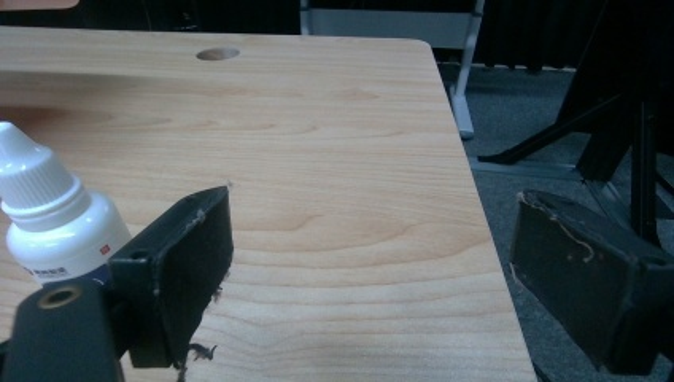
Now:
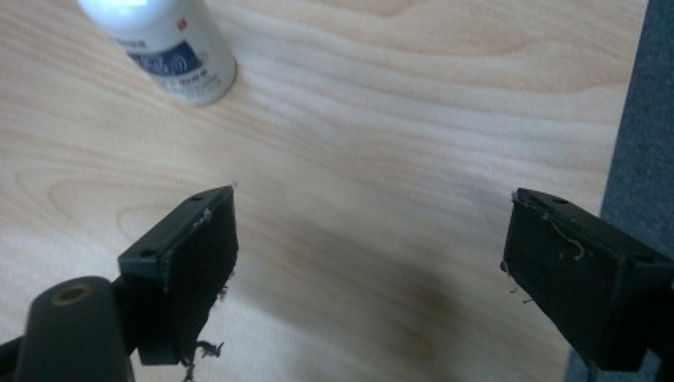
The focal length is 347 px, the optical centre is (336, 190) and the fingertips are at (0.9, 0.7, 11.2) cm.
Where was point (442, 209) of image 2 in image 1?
out of view
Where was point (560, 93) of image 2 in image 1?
[446, 257]
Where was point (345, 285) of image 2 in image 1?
out of view
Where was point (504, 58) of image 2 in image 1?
[393, 241]
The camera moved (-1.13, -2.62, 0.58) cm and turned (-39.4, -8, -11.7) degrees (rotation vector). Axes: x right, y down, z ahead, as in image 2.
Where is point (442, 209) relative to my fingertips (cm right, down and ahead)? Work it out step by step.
In image 1: out of view, so can't triangulate
Depth ≈ 13.0 cm
Right of the camera = (x - centre x) × depth / focal length = (442 - 336) × 13.0 / 347 = 4.0 cm
Down from the camera = (y - centre y) × depth / focal length = (209 - 190) × 13.0 / 347 = 0.7 cm
Offset = (right, down, depth) - fingertips = (4.0, 0.7, 13.0) - (0.9, 0.7, 11.2) = (3.1, 0.0, 1.8) cm
Is that point where the fingertips would close? no
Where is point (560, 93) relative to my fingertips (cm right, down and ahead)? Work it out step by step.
In image 1: (446, 257)
Lens distortion: small
Without the rotation = (446, 257) rotated by (39.4, 8, 11.7) degrees = (526, 32)
Disparity in y = 32 - 93 = -61 px
Pixels from centre = 32 - 190 = -158 px
Depth = (focal length × move down - pixels from centre × move ahead) / disparity = (347 × (-2.62) - (-158) × 0.58) / (-61) = (-909.14 - (-91.64)) / (-61) = -817.5 / (-61) = 13.4 cm
Right of the camera = (x - centre x) × depth / focal length = (560 - 336) × 13.4 / 347 = 8.7 cm
Down from the camera = (y - centre y) × depth / focal length = (93 - 190) × 13.4 / 347 = -3.7 cm
Offset = (right, down, depth) - fingertips = (8.7, -3.7, 13.4) - (0.9, 0.7, 11.2) = (7.8, -4.4, 2.2) cm
Is that point where the fingertips would close? no
